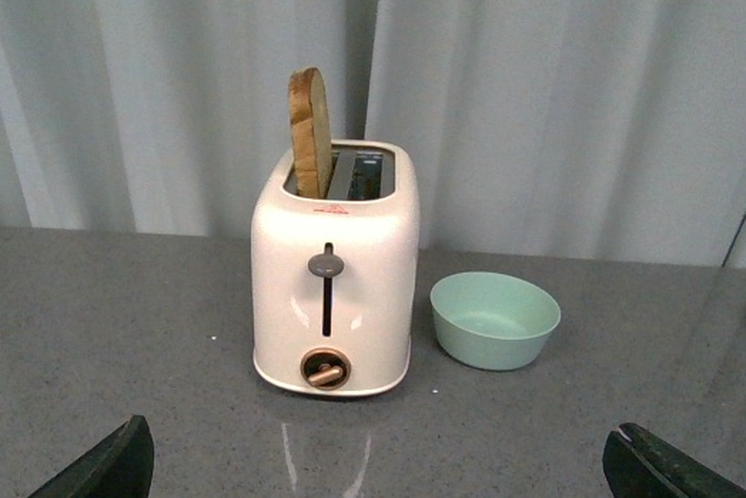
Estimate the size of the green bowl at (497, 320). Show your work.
Actual size ≈ 11.3 cm
Edges: (434, 321), (558, 321)
Size in the image = 558 - 434 = 124 px
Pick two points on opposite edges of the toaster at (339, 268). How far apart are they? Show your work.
Actual size ≈ 12.2 cm
Edges: (251, 268), (415, 268)
Size in the image = 415 - 251 = 164 px
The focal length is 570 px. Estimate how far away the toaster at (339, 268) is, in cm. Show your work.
Distance = focal length · actual size / size in the image = 570 · 12.2 / 164 = 42.4 cm
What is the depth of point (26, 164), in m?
0.712
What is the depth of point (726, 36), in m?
0.576
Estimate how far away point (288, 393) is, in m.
0.487
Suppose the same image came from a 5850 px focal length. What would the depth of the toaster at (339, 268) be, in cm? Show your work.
Distance = focal length · actual size / size in the image = 5850 · 12.2 / 164 = 435.2 cm
